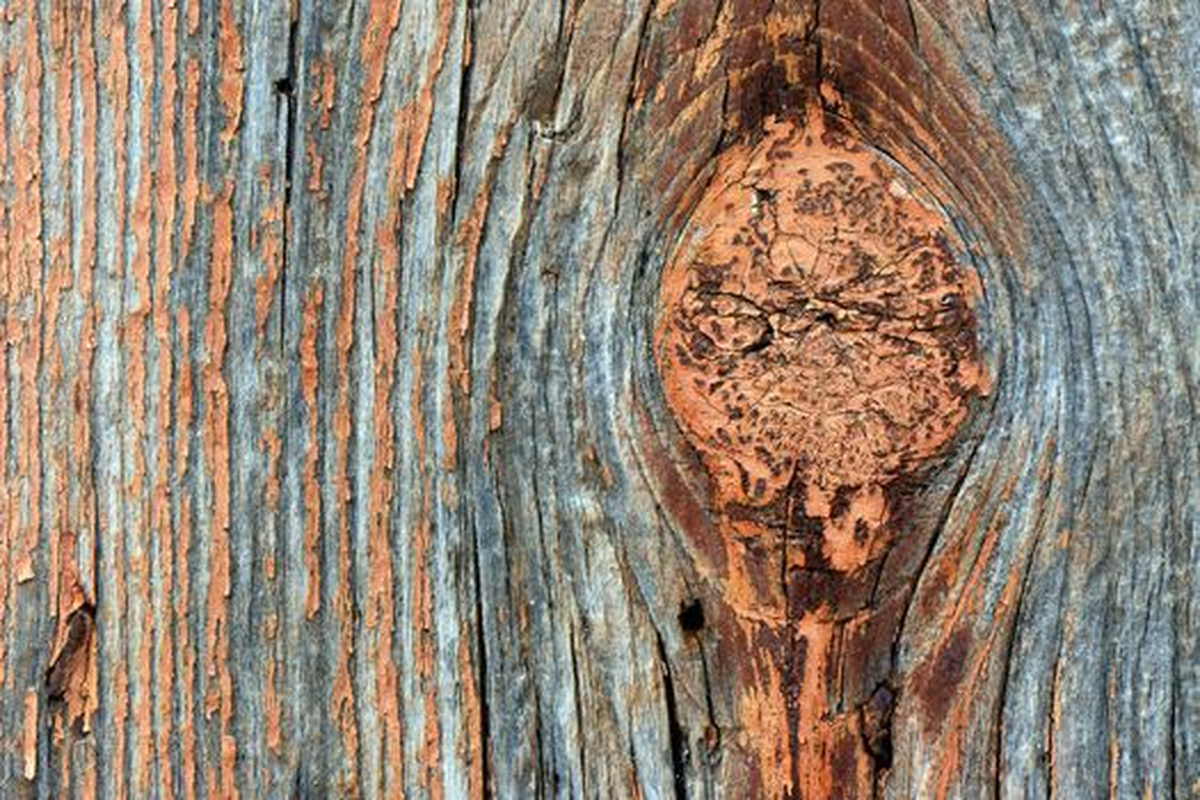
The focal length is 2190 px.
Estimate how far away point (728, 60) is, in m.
0.207
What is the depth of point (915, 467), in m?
0.205
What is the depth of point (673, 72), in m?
0.208
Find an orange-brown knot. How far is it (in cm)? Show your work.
Position in the image: (817, 337)
Edges: (817, 113), (821, 565)
Apparent size = √((821 - 817)² + (565 - 113)²) = 452 px
Physical size ≈ 4.2 cm
Depth = focal length × physical size / apparent size = 2190 × 4.2 / 452 = 20.3 cm
